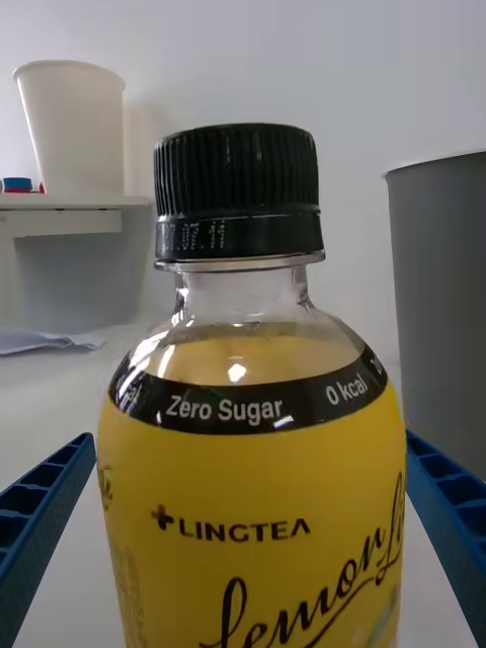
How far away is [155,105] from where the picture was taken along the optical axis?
0.732 m

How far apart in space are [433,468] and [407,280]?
201 mm

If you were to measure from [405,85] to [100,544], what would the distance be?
20.62 inches

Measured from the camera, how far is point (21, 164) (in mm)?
904

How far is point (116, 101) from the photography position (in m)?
0.775

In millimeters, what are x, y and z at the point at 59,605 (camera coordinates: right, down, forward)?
(-99, 152, 213)

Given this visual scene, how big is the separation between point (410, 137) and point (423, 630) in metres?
0.455

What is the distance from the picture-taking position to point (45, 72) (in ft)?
2.280

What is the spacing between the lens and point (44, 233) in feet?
2.549

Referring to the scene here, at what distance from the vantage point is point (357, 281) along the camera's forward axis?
21.40 inches

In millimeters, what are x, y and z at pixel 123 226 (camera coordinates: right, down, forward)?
(-261, -217, 872)

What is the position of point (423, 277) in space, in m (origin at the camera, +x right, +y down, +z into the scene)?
(0.131, -0.034, 0.284)

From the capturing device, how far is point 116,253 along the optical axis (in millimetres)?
894

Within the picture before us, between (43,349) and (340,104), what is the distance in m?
0.622

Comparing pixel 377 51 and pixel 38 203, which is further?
pixel 38 203

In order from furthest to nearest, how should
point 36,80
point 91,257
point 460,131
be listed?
point 91,257 > point 36,80 > point 460,131

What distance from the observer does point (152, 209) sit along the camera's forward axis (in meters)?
0.819

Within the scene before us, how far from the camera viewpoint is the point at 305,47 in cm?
50.8

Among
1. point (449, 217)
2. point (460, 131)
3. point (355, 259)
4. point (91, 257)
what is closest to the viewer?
point (449, 217)

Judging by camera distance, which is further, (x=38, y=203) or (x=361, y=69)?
(x=38, y=203)

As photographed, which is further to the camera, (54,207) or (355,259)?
(54,207)

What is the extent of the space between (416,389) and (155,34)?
73.0 cm

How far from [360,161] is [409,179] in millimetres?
247
